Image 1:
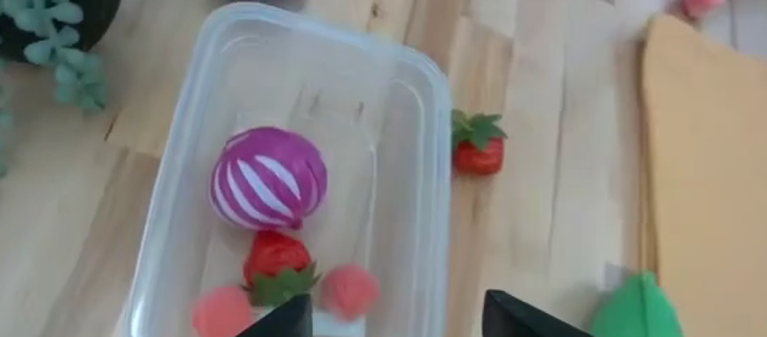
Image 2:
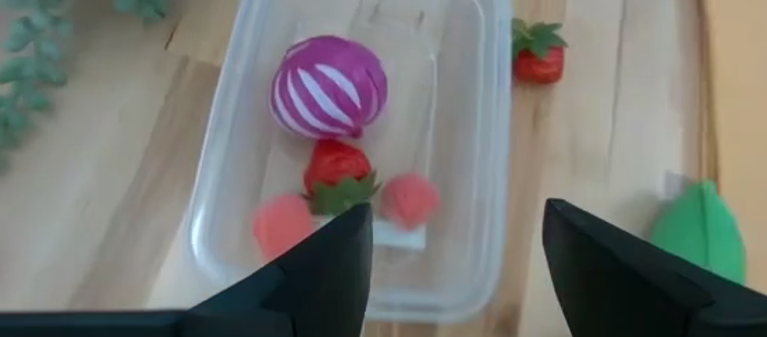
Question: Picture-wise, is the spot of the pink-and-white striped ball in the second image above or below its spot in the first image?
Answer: above

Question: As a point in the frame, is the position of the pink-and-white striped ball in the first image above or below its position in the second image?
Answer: below

